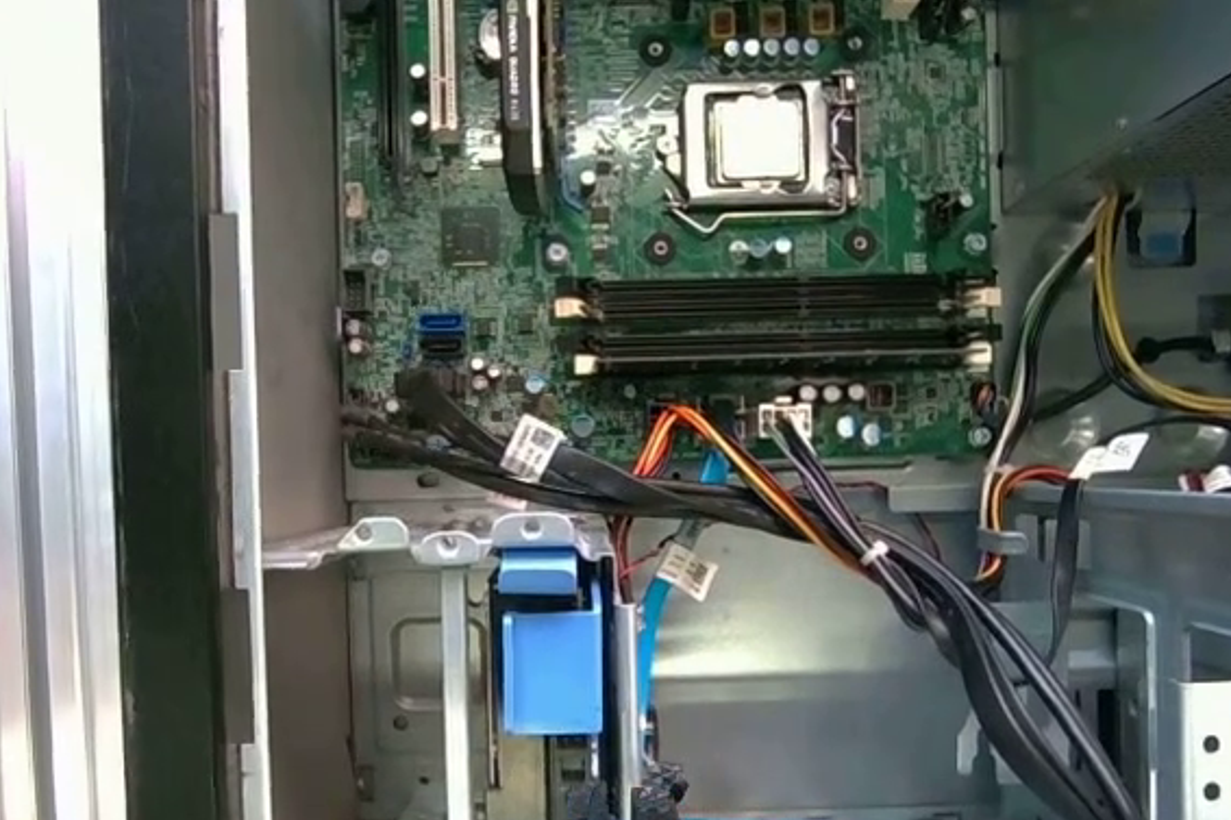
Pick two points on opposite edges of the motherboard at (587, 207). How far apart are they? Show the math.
Real size ≈ 24.4 cm
Edge pixels: (344, 207), (990, 207)
Size in pixels = 990 - 344 = 646 px
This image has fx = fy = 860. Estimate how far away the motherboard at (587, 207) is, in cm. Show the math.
Depth = focal length * real size / size in pixels = 860 * 24.4 / 646 = 32.5 cm
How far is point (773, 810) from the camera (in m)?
0.345
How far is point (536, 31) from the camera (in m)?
0.255
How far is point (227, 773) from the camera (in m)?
0.173
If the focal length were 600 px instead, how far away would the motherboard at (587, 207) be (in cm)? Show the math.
Depth = focal length * real size / size in pixels = 600 * 24.4 / 646 = 22.7 cm
